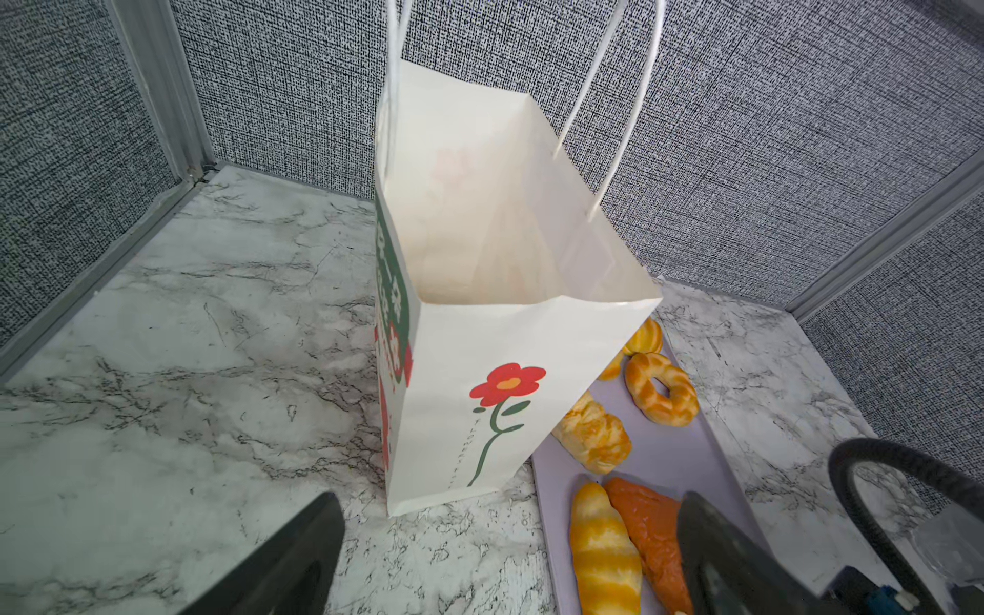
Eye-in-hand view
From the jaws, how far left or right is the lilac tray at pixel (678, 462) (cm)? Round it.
right 21 centimetres
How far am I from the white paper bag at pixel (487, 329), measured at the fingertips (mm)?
56 millimetres
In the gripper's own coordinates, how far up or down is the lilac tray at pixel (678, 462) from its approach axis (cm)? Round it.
down 25 centimetres
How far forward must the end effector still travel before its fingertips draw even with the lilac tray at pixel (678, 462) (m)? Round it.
0.23 metres
